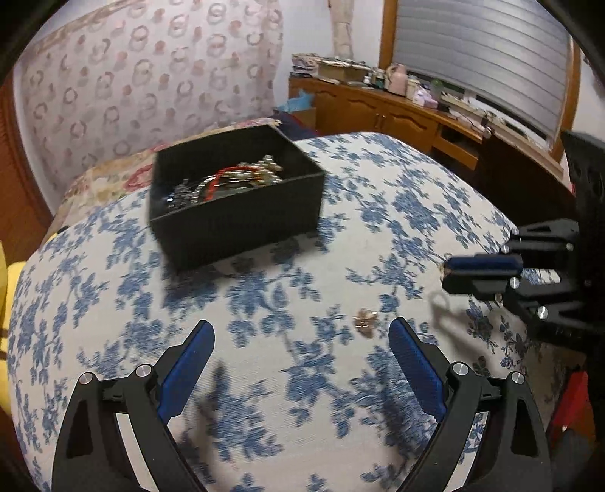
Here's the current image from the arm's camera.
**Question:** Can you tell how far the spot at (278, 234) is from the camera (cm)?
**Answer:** 18.5 cm

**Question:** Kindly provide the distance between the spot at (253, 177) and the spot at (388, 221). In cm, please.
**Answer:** 13.5 cm

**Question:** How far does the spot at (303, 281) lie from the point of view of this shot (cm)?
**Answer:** 16.8 cm

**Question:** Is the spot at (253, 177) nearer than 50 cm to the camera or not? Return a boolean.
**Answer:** true

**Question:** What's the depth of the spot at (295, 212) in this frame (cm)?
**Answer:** 17.5 cm

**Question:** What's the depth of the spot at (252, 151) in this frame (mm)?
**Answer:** 240 mm

